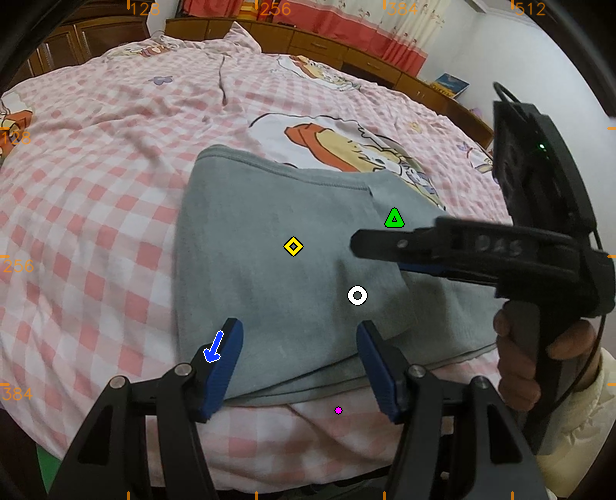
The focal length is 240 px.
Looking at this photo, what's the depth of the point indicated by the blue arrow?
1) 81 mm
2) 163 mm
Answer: 1) 81 mm
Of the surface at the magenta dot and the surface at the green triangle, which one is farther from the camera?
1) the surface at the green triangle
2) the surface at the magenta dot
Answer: 1) the surface at the green triangle
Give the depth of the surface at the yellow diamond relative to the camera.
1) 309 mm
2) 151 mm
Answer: 2) 151 mm
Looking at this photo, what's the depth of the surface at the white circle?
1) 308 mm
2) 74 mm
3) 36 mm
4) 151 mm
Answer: 4) 151 mm
